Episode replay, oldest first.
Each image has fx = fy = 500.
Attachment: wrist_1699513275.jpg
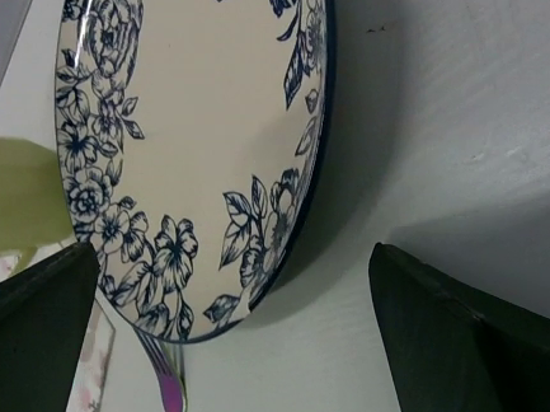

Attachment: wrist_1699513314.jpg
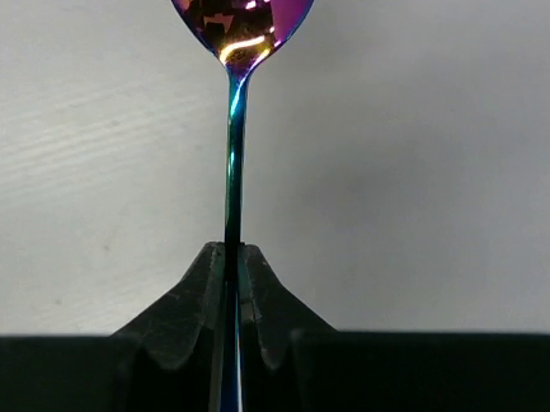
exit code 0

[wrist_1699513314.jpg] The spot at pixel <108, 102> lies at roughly 21.7 centimetres from the camera.
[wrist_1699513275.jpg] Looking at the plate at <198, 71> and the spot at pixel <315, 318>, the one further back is the plate at <198, 71>.
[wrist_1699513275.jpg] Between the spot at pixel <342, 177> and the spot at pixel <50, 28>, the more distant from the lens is the spot at pixel <50, 28>.
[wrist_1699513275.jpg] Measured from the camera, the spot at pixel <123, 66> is 25.0 centimetres away.
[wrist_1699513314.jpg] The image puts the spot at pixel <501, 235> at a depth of 24.4 centimetres.
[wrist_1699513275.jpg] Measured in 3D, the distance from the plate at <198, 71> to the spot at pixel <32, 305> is 13.2 centimetres.
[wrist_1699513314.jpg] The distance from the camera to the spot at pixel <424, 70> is 22.7 centimetres.
